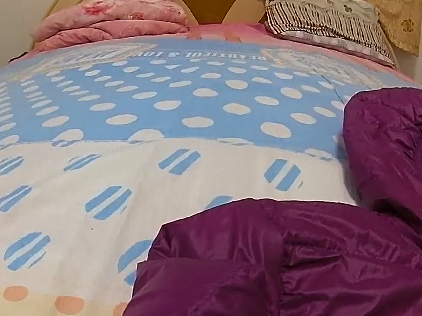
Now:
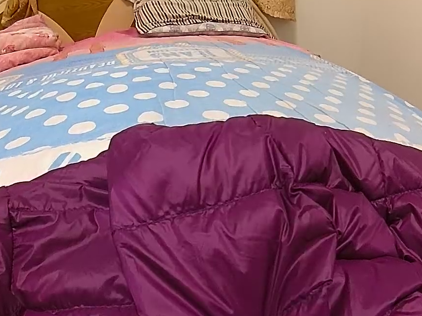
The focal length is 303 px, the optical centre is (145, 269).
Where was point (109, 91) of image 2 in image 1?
[284, 93]
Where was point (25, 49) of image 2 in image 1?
[153, 20]
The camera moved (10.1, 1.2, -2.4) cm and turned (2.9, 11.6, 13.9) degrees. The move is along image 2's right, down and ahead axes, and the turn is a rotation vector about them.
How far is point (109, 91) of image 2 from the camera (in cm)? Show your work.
Same point in image 1: (284, 93)
Lens distortion: too large to triangulate
Depth ≈ 36.7 cm
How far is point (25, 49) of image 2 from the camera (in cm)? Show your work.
Same point in image 1: (153, 20)
Lens distortion: too large to triangulate
Depth ≈ 80.2 cm
